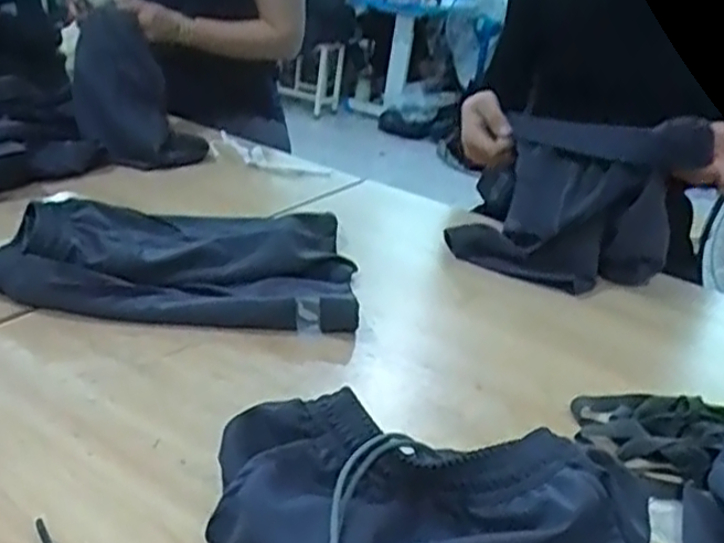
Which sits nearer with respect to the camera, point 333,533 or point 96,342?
point 333,533

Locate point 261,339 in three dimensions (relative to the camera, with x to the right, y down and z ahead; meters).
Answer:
(-0.099, 0.067, 0.732)

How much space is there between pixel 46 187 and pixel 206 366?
0.516m

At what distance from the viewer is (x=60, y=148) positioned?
3.304ft

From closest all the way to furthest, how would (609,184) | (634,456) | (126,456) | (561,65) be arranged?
(126,456)
(634,456)
(609,184)
(561,65)

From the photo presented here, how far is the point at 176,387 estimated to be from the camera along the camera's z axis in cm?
65.2

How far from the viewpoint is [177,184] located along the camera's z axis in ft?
3.603

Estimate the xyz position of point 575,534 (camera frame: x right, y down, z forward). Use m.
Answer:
(0.135, 0.167, 0.480)

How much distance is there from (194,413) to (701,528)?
39.8 centimetres

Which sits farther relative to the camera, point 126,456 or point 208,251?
point 208,251

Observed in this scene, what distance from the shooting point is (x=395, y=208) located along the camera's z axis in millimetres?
1225

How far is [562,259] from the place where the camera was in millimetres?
977

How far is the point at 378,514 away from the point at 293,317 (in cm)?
29.7

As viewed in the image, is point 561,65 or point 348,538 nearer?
point 348,538

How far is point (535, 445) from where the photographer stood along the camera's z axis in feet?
1.745

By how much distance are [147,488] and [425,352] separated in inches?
12.70

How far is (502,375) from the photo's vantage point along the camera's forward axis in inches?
28.66

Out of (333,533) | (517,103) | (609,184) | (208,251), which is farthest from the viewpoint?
(517,103)

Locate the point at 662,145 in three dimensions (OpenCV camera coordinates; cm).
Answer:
(34.3, -14.4, 86.7)

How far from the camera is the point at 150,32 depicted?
1.225 metres

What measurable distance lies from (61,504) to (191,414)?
5.14 inches

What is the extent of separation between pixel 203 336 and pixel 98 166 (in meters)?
0.497

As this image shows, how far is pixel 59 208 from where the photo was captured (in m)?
0.843
